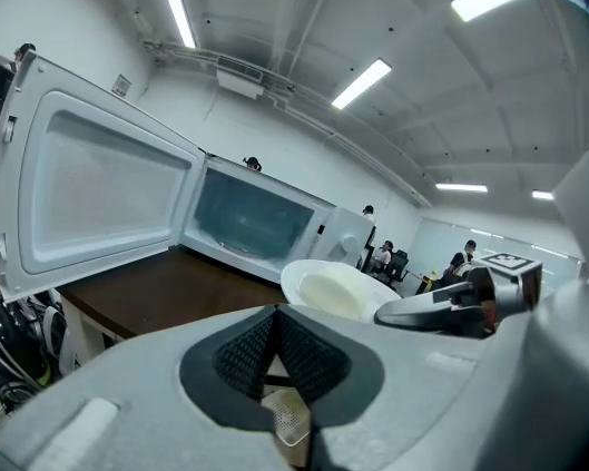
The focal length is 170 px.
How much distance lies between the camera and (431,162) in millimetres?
3536

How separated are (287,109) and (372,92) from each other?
171.2 centimetres

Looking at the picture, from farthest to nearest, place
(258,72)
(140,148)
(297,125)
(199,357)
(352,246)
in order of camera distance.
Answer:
1. (297,125)
2. (258,72)
3. (352,246)
4. (140,148)
5. (199,357)

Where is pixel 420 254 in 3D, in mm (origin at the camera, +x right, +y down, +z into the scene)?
(3725, 604, 4431)

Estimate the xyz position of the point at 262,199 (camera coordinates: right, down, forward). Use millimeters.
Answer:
(-84, -93, 424)

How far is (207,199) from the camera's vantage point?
0.404 metres

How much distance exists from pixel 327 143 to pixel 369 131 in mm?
1015

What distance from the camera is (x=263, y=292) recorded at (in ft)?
1.274

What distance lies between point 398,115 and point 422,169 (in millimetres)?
1676

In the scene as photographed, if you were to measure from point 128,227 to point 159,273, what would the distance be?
10.3 centimetres

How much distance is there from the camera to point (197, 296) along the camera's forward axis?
262mm

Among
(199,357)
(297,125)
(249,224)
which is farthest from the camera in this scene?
(297,125)

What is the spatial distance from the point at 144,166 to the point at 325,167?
12.282 ft

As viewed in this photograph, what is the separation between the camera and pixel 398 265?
163.97 inches

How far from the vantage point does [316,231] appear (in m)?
0.414

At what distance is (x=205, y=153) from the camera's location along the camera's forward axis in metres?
0.323

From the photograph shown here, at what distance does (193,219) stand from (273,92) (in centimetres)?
353.0

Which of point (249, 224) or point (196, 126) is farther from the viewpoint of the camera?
point (196, 126)

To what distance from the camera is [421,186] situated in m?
3.966

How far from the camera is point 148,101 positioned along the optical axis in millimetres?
2249

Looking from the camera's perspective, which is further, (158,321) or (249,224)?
(249,224)

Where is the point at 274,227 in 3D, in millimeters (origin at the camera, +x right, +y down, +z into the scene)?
(-54, -21, 449)
